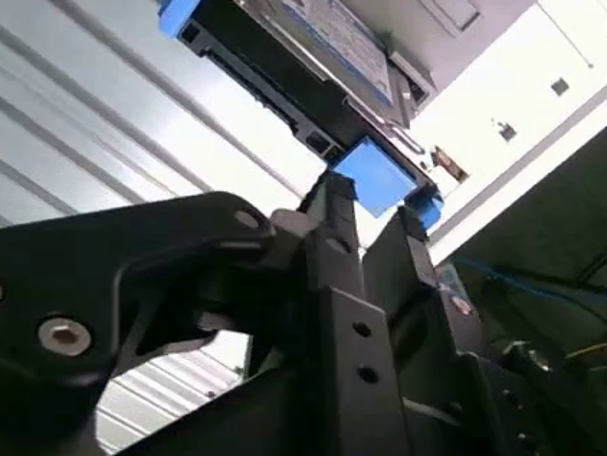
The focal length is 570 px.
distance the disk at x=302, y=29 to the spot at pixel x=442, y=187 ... 200 millimeters
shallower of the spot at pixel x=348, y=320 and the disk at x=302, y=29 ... the spot at pixel x=348, y=320
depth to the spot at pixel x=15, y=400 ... 66 millimeters
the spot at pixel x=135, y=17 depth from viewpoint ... 333 millimeters
